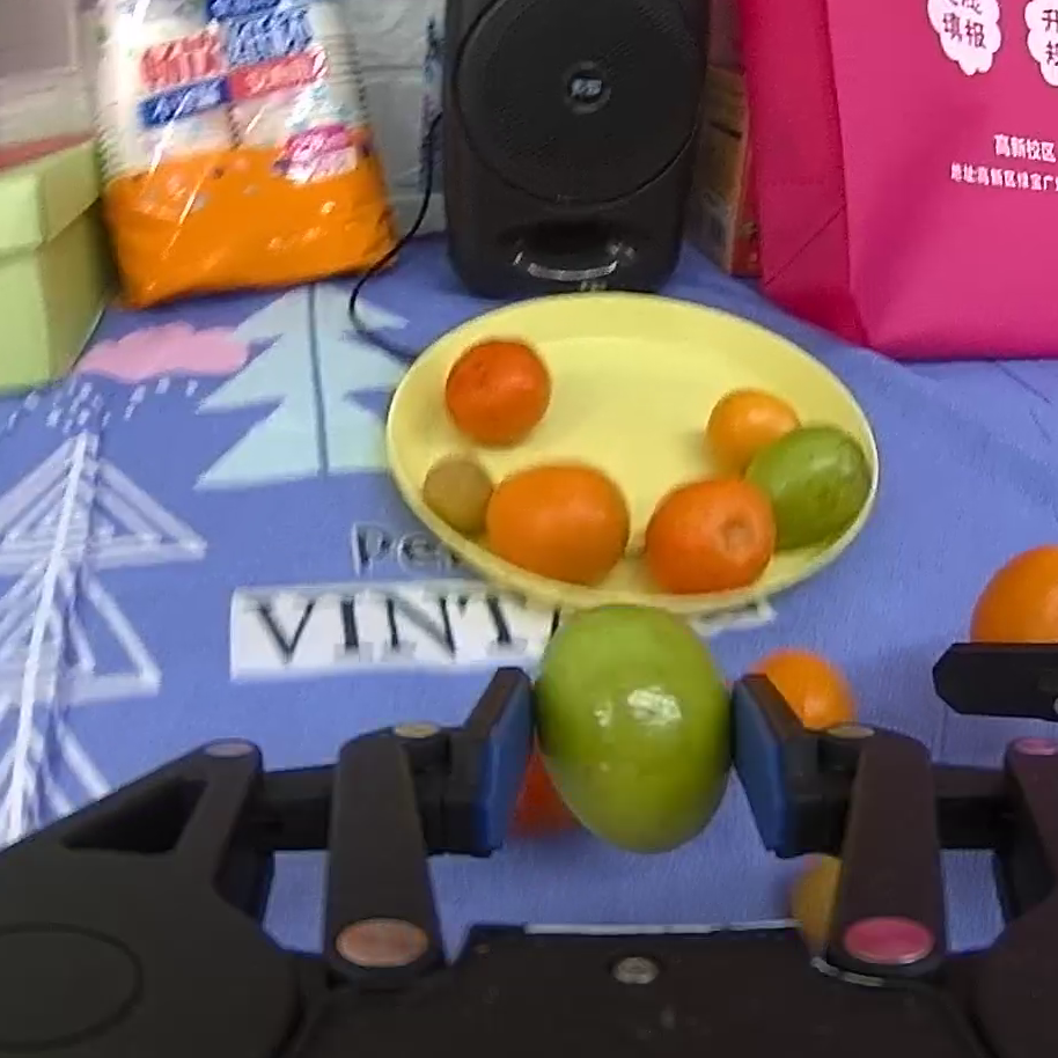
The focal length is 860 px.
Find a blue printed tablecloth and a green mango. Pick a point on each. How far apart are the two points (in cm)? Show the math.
Blue printed tablecloth: pixel (22, 761), depth ≈ 18.3 cm
Green mango: pixel (632, 728), depth ≈ 13.4 cm
Offset in the image plane ≈ 17.0 cm
Depth offset = 18.3 - 13.4 = 4.9 cm
Straight-line distance = √(offset in the image plane² + depth offset²) = √(17.0² + 4.9²) = 17.7 cm
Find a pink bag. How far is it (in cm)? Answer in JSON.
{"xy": [948, 31], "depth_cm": 38.2}
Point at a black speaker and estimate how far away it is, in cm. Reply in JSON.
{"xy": [578, 66], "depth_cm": 36.8}
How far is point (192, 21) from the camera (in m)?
0.33
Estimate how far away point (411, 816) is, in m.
0.08
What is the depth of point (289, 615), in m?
0.25
